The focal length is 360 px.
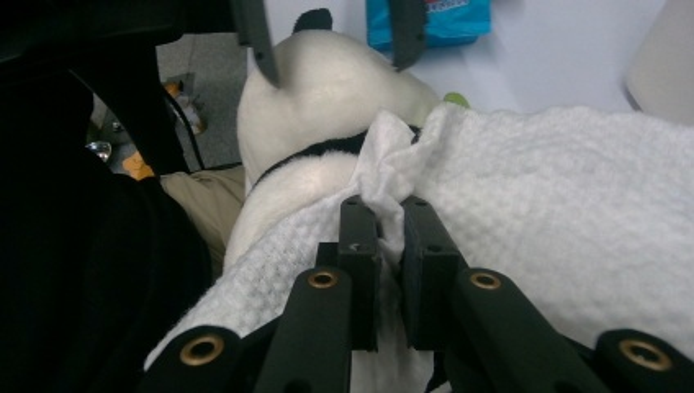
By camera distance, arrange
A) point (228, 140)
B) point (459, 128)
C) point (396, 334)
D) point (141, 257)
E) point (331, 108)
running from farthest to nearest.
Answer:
1. point (228, 140)
2. point (141, 257)
3. point (331, 108)
4. point (459, 128)
5. point (396, 334)

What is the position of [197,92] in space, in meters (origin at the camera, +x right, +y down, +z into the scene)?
(-0.610, -0.424, 1.447)

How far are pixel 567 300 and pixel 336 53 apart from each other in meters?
0.137

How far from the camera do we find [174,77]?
1512 millimetres

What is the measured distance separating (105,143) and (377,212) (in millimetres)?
1522

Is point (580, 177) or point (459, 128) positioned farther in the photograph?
point (459, 128)

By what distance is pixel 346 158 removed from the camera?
141 mm

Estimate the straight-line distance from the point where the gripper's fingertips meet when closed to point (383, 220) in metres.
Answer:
0.010

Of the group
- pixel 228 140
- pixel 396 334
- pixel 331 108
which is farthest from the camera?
pixel 228 140

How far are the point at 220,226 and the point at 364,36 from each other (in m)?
0.265

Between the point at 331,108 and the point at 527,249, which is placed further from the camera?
the point at 331,108

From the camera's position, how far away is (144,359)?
0.293 metres

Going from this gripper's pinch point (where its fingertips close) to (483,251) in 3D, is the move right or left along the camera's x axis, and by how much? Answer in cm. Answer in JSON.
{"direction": "right", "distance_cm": 3.5}

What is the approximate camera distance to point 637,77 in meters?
0.278

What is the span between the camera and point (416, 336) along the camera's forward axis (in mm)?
76

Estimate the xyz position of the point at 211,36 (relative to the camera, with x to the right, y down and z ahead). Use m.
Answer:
(-0.627, -0.742, 1.646)

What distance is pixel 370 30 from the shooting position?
33.5 cm

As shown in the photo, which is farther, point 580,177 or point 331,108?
point 331,108

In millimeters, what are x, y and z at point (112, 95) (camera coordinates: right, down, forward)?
(-314, -135, 472)

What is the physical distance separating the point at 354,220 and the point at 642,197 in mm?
90

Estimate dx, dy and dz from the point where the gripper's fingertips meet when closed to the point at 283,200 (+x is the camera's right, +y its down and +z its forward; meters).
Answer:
(-0.033, -0.005, 0.022)

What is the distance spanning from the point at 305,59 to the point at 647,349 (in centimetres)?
15.9

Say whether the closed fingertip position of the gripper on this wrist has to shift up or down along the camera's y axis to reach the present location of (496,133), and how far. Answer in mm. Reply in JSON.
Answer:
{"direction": "up", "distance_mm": 32}

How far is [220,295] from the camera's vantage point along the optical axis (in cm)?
8.6

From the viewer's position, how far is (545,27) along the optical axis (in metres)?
0.357

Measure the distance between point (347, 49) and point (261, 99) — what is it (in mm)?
48

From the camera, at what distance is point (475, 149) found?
0.137 m
